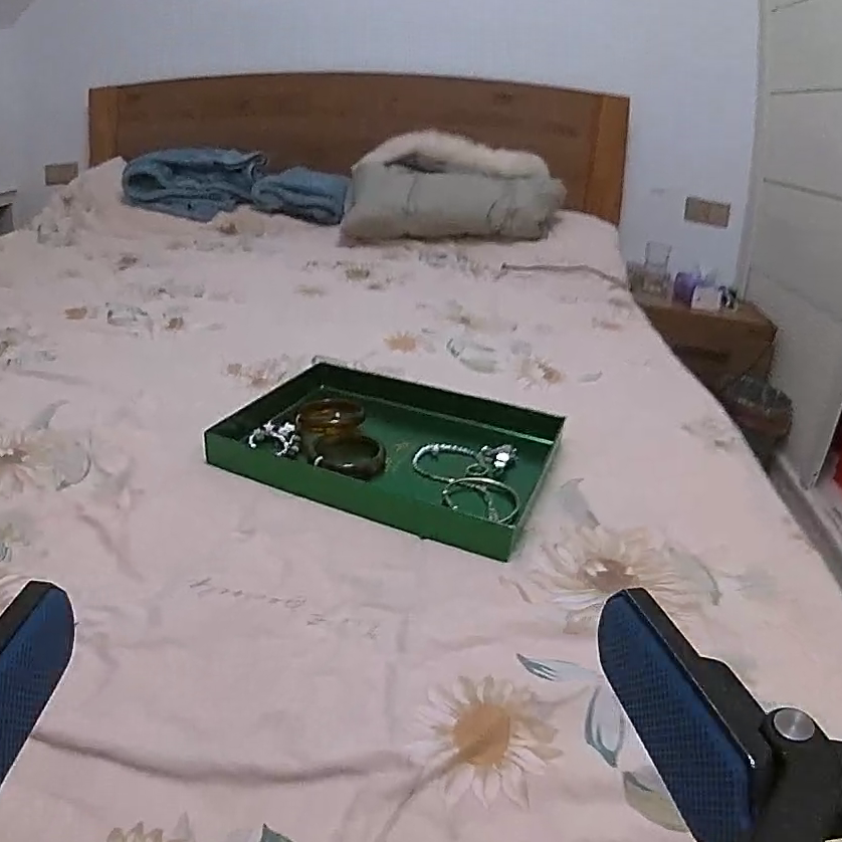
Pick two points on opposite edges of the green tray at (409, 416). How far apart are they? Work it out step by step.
Actual size ≈ 30.6 cm
Opposite edges: (248, 404), (535, 490)
Size in the image = √((535 − 248)² + (490 − 404)²) = 300 px
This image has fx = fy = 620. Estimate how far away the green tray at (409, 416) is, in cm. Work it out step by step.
Distance from the camera = focal length × actual size / size in the image = 620 × 30.6 / 300 = 63.2 cm
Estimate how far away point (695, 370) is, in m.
1.561
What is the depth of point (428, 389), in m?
0.692
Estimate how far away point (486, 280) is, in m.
1.291
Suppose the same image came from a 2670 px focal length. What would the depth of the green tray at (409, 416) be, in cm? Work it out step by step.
Distance from the camera = focal length × actual size / size in the image = 2670 × 30.6 / 300 = 272.3 cm
